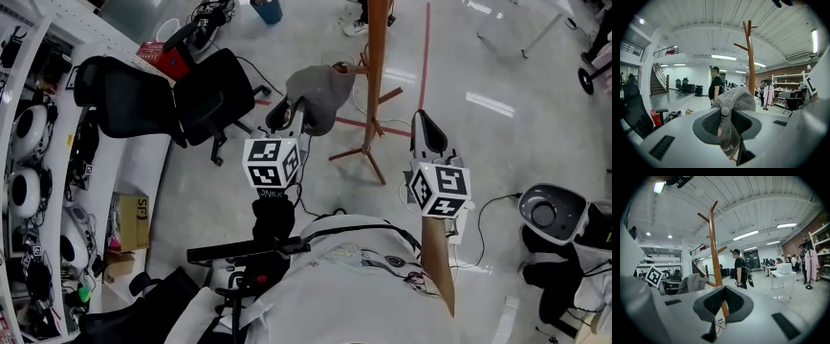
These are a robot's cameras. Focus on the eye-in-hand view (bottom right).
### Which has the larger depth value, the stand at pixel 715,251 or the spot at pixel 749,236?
spot at pixel 749,236

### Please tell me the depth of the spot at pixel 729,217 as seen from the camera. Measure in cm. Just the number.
140

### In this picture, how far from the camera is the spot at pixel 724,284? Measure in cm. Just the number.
301

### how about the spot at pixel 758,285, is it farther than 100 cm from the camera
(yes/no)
yes

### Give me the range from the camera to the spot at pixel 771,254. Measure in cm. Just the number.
369

